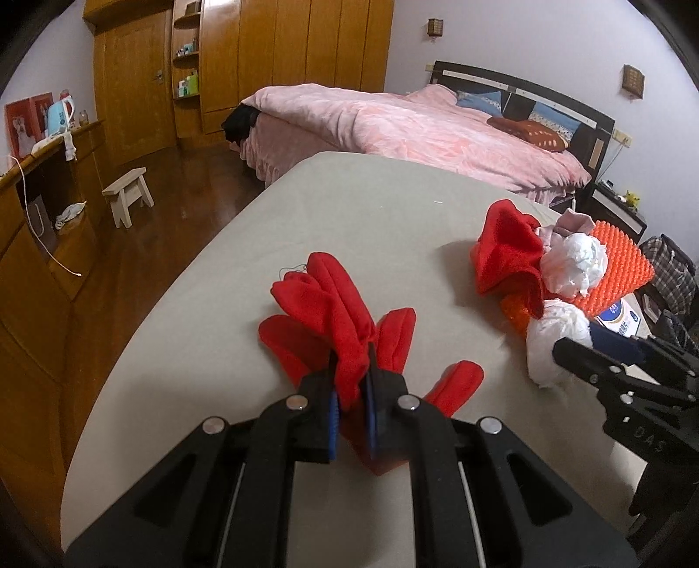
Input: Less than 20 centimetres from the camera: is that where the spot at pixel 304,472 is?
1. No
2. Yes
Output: 2
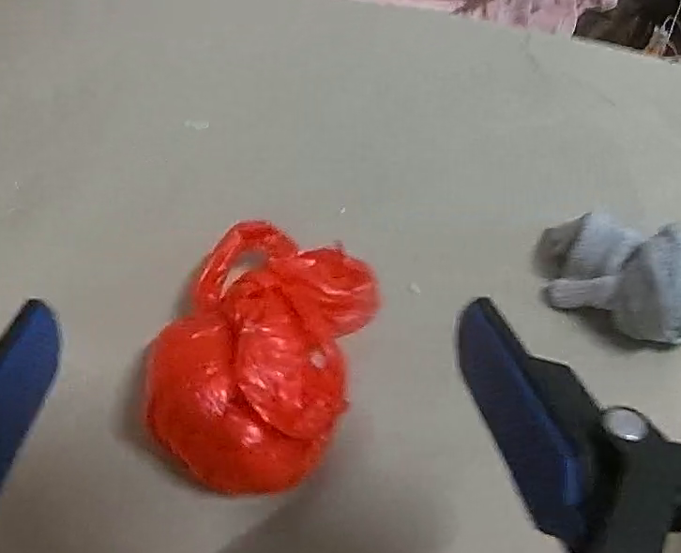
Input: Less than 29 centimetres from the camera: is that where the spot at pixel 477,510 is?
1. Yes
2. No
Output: 1
